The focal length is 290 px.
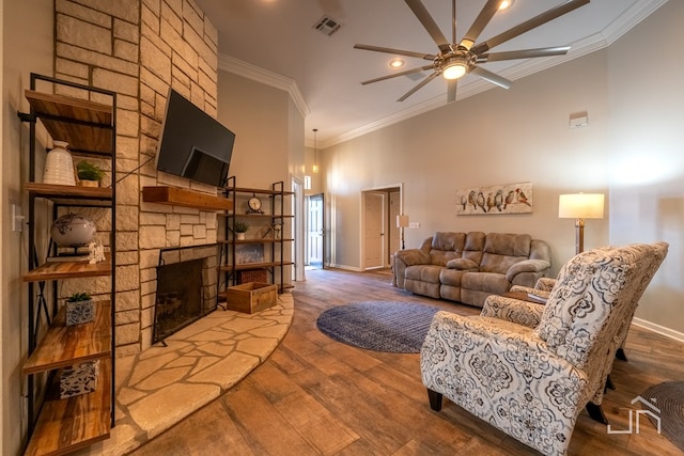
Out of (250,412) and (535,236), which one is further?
(535,236)

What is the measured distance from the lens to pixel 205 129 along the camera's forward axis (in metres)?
2.86

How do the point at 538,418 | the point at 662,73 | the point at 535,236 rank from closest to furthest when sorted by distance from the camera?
the point at 538,418
the point at 662,73
the point at 535,236

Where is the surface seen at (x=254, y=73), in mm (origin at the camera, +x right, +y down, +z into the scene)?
(-1338, -2381, 4395)

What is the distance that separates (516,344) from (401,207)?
4.97 m

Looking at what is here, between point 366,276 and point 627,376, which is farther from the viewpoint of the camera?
point 366,276

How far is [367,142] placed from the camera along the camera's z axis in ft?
23.0

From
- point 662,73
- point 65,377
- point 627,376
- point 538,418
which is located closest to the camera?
point 538,418

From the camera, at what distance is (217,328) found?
2.90 metres

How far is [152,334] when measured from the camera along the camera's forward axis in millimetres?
2473

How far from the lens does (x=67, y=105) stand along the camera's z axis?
1.40 metres

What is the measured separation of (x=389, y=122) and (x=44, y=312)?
6.20 m

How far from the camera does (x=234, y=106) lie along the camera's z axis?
169 inches

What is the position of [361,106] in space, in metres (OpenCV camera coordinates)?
(0.40, -2.44, 5.74)

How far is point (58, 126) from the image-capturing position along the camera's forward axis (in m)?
1.65

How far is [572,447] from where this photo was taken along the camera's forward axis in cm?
148

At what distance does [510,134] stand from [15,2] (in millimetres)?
5304

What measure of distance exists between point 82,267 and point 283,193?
3.27m

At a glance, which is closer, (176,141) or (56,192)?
(56,192)

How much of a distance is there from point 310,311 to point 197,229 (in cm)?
172

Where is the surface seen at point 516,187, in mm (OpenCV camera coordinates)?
(2697, -627, 4414)

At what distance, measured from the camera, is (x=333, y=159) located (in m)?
7.91

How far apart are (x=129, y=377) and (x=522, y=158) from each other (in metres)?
5.32
